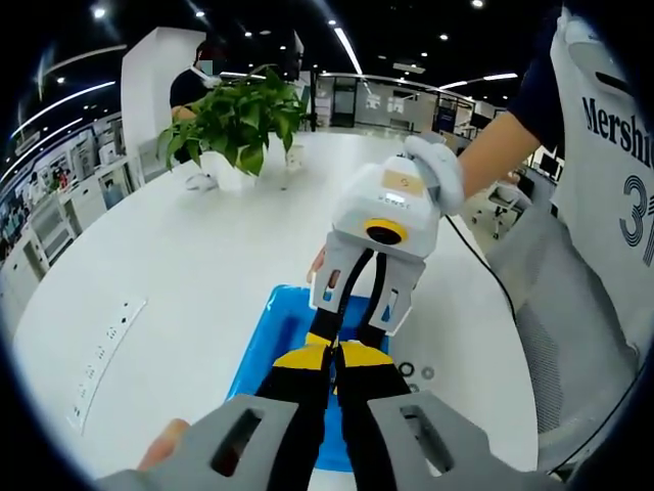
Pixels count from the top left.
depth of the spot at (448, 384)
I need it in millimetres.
Around 178mm.
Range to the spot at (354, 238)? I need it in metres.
That's 0.168m.
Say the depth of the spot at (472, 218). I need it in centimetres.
The camera is 210.5cm from the spot at (472, 218).
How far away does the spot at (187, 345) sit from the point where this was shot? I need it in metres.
Somewhere near 0.199m.
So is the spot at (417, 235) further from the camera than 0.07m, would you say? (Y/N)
Y
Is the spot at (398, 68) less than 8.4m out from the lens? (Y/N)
Y
